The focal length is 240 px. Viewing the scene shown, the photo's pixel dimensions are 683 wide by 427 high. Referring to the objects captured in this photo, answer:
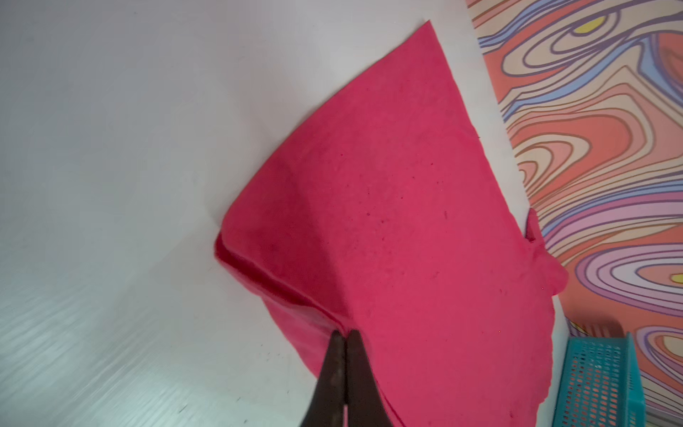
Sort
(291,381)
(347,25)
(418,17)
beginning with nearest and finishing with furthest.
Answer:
(291,381)
(347,25)
(418,17)

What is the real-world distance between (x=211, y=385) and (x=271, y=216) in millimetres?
111

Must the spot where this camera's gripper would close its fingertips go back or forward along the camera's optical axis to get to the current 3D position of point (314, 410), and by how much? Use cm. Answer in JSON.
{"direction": "back", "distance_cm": 3.4}

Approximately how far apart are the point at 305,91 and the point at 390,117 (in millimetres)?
108

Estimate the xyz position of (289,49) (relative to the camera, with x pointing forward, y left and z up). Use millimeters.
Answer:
(206, 46, 129)

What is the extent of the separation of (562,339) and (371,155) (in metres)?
0.70

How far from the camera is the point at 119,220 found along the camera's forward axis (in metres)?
0.14

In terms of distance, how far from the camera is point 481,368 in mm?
353

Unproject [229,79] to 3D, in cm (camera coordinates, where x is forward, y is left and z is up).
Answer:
(17.6, 8.3, 9.0)

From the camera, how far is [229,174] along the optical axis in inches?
6.75

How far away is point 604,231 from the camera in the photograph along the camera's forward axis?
499mm

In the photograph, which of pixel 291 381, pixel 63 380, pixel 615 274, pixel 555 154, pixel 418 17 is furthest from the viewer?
pixel 615 274

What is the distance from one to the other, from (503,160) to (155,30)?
0.52 metres

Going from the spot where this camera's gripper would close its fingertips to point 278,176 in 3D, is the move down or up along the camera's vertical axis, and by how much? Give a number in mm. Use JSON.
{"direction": "up", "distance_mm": 76}

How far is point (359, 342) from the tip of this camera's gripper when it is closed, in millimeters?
8

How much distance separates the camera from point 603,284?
1.817 ft

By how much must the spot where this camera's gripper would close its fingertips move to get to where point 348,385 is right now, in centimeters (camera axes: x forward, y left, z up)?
(-2.7, -0.2, 0.5)

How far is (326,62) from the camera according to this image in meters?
0.23

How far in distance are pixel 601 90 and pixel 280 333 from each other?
586 millimetres

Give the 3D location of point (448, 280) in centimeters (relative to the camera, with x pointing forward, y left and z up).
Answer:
(31.9, -14.0, -8.7)

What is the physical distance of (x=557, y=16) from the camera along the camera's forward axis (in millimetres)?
379

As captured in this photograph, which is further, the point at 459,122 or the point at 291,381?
the point at 459,122

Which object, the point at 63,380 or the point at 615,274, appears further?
the point at 615,274

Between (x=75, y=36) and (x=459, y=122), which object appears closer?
(x=75, y=36)

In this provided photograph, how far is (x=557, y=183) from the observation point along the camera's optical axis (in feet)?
1.65

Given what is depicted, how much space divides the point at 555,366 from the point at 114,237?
810mm

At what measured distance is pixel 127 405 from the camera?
0.13 metres
